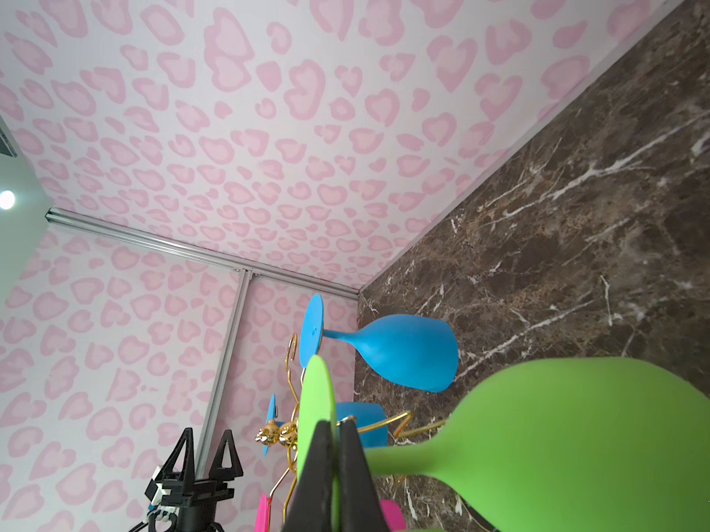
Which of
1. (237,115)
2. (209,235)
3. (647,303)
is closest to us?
(647,303)

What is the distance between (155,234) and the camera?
0.87 m

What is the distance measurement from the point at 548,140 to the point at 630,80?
10.3cm

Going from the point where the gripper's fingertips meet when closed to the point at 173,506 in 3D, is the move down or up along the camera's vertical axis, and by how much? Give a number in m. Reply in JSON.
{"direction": "down", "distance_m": 0.295}

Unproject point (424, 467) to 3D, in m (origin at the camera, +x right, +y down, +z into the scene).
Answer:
(0.023, 0.062, 0.100)

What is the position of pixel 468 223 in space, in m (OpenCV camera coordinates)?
(0.219, -0.078, 0.605)

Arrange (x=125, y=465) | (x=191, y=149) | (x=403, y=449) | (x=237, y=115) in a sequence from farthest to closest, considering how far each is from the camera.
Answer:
(x=125, y=465) > (x=191, y=149) > (x=237, y=115) > (x=403, y=449)

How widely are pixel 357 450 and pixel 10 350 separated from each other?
1.02 metres

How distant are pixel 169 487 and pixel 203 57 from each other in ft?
2.09

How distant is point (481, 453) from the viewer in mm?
97

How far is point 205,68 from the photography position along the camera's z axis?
48.3 centimetres

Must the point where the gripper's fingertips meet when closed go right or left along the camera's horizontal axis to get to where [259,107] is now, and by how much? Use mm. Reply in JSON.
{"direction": "left", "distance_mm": 168}

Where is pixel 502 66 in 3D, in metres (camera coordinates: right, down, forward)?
(0.217, -0.279, 0.464)

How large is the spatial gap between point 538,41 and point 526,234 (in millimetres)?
251

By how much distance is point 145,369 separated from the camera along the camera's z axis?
752 mm

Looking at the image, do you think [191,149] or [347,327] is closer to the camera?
[191,149]

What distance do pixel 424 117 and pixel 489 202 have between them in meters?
0.19

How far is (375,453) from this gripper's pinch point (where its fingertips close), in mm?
16

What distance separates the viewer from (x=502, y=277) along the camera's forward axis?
498mm

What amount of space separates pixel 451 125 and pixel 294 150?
302 mm

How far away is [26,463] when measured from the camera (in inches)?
23.35

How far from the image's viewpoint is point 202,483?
0.46 meters

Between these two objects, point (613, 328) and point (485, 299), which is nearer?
point (613, 328)

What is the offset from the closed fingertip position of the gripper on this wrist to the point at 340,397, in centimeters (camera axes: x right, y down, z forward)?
(-4.3, 34.0, 84.8)

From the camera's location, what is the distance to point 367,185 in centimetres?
67.5

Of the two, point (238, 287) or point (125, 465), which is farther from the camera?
point (238, 287)

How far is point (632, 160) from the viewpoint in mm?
371
